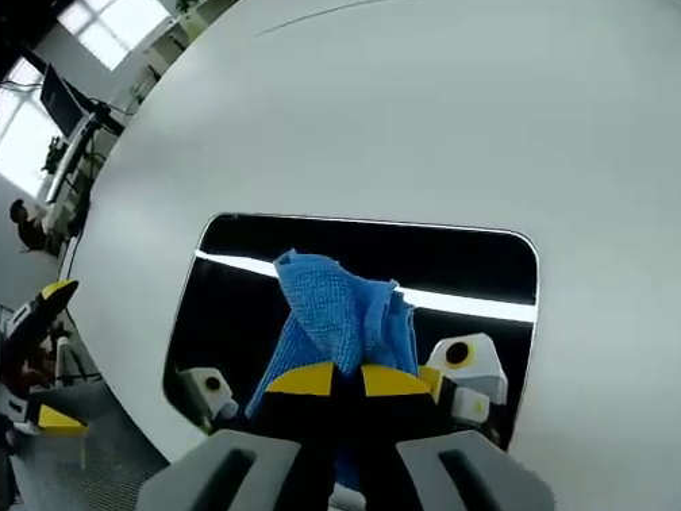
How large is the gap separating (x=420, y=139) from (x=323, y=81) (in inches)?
5.14

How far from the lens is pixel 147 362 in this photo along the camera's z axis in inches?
7.91

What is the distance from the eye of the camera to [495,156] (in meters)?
0.146

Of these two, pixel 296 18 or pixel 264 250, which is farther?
pixel 296 18

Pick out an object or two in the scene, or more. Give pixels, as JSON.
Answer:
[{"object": "dark mirror", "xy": [478, 264]}]

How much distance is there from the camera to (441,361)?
116 millimetres

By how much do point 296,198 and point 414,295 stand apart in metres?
0.105

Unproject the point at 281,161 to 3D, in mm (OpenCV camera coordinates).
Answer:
(-46, -74, 213)

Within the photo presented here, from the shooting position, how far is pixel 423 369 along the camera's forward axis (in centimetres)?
11.6

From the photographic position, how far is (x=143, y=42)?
2.647m

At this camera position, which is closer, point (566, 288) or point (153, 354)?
point (566, 288)

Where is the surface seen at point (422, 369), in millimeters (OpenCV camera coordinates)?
(37, 51, 117)

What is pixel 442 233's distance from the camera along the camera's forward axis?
0.140m

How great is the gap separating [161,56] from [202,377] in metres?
4.981

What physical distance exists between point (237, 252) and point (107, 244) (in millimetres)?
304

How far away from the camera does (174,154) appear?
308 millimetres

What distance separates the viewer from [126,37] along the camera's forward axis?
7.794 ft

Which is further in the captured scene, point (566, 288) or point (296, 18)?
point (296, 18)
